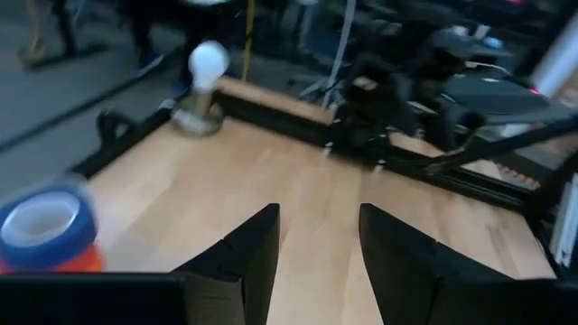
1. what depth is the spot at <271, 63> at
311.0 cm.
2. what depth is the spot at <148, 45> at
254.8 cm.
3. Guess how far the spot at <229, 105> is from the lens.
62.7 cm.
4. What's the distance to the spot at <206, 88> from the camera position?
51.5 cm.
